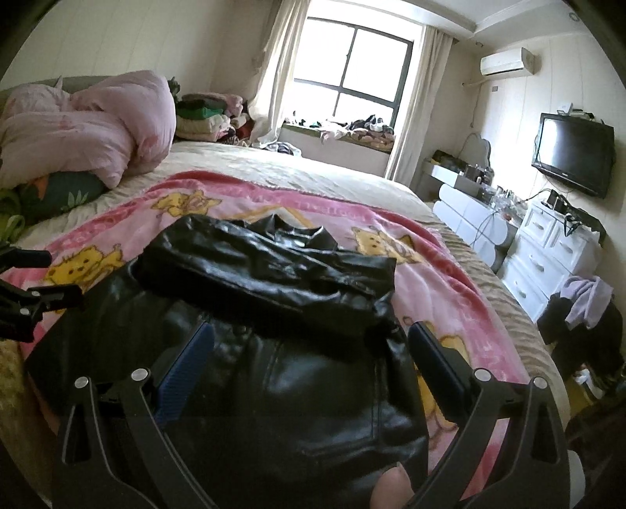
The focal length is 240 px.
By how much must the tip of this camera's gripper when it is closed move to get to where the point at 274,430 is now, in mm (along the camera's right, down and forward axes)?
(-34, 122, 46)

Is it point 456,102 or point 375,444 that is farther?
point 456,102

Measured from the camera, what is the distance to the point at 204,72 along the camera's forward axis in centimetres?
210.6

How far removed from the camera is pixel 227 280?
1.049 ft

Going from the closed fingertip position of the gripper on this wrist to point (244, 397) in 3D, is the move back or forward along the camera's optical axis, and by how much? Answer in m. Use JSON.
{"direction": "forward", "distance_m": 0.070}

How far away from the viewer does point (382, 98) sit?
281.3 centimetres

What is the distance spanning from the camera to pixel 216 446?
14.8 centimetres

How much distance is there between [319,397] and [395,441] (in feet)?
0.31

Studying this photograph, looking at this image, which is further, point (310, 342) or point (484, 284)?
point (484, 284)

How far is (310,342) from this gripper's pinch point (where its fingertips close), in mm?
176

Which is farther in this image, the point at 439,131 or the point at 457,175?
the point at 439,131

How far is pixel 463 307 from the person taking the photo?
1.416 ft

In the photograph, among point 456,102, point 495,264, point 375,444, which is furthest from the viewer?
point 456,102

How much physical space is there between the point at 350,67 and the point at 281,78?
1.21 m

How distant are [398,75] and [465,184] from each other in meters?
2.12

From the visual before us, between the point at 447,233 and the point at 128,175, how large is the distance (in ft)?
4.54

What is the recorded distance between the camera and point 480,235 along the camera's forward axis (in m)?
1.44

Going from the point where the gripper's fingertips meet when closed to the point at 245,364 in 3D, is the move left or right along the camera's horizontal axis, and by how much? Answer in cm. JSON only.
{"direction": "left", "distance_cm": 7.2}

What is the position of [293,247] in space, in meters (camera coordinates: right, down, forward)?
(-0.033, -0.018, 0.449)

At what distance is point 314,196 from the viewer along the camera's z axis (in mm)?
852

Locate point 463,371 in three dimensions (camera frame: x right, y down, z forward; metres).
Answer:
(0.055, 0.041, 0.067)

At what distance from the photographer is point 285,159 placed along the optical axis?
5.081 feet

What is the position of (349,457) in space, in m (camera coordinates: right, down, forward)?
(0.035, 0.180, 0.157)

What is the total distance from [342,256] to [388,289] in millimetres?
104

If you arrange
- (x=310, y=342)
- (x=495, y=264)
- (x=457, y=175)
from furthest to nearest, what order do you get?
(x=457, y=175) > (x=495, y=264) > (x=310, y=342)

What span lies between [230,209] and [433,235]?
25.88 inches

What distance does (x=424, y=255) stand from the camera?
602mm
